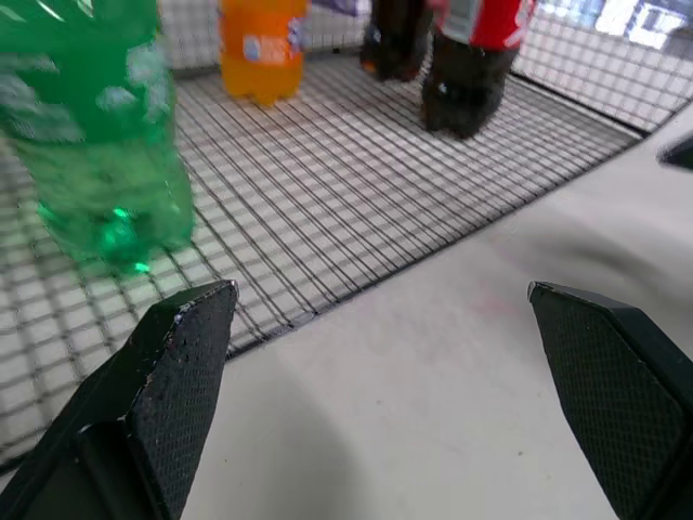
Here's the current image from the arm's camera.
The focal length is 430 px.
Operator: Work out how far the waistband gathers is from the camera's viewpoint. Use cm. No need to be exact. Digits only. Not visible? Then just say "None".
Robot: None
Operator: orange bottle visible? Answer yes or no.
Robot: Yes
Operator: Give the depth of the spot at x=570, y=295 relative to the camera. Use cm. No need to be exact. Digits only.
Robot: 8
